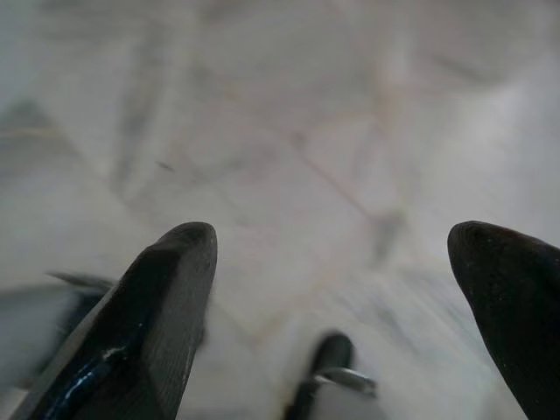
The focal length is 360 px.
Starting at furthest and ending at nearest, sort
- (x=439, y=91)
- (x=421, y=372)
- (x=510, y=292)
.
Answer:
(x=439, y=91), (x=421, y=372), (x=510, y=292)

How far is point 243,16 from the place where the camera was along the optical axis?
0.863m

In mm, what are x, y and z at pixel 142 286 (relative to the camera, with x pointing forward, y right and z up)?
(64, -25, -15)

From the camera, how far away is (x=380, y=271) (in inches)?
25.76

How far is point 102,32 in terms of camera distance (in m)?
0.895

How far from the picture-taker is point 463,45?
33.33 inches

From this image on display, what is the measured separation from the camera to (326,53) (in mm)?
843

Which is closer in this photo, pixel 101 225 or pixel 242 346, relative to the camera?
pixel 242 346

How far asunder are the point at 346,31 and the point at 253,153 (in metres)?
0.368

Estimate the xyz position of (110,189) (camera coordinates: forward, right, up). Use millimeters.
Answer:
(847, -407, 38)

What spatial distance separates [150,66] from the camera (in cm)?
86.6

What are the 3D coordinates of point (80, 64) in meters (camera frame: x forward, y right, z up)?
(0.895, -0.508, 0.356)

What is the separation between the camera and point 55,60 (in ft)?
2.981

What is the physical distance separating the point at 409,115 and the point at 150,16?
674 mm

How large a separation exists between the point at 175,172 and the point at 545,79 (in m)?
0.895

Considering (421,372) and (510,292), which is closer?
(510,292)

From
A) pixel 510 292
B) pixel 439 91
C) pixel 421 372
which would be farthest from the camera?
pixel 439 91

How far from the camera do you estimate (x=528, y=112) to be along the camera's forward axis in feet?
2.743

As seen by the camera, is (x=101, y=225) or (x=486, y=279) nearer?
(x=486, y=279)

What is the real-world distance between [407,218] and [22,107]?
0.977 meters

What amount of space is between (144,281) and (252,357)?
674 millimetres

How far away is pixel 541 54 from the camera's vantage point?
0.842 m

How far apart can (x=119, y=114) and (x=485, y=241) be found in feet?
3.037
